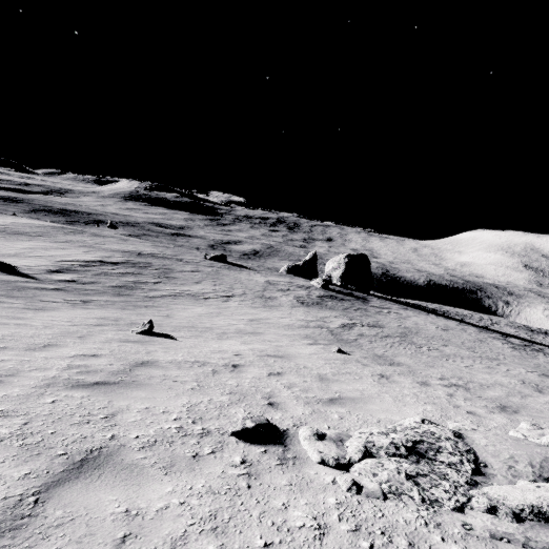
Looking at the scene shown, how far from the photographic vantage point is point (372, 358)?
492 inches

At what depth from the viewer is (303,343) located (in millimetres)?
14082

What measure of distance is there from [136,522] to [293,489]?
140 cm

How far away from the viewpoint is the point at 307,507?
116 inches

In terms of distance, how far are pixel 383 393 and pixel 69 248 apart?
36.3 metres

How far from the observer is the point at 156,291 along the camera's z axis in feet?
74.3

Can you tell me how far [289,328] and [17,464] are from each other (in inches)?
583

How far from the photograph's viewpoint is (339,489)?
10.8ft

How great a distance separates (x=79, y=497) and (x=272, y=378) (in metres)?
5.32

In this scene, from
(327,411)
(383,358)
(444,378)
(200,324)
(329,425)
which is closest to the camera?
(329,425)

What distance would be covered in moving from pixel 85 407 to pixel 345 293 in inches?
1572

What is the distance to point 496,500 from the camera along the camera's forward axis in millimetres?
3066

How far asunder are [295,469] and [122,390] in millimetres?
3154

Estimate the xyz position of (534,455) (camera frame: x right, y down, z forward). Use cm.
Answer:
(302, 210, 395)

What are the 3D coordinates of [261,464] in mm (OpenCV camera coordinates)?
(-137, 1996, 3617)

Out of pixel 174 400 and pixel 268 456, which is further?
pixel 174 400

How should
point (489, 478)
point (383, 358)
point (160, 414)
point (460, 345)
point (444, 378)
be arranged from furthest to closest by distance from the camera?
point (460, 345) > point (383, 358) > point (444, 378) > point (160, 414) > point (489, 478)

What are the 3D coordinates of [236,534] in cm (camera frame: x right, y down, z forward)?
(-27, 187, 249)

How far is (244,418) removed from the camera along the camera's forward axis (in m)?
4.50

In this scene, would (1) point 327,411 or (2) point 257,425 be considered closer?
(2) point 257,425

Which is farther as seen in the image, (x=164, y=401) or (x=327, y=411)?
(x=327, y=411)

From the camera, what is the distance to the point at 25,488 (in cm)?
265

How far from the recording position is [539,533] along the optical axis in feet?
9.09
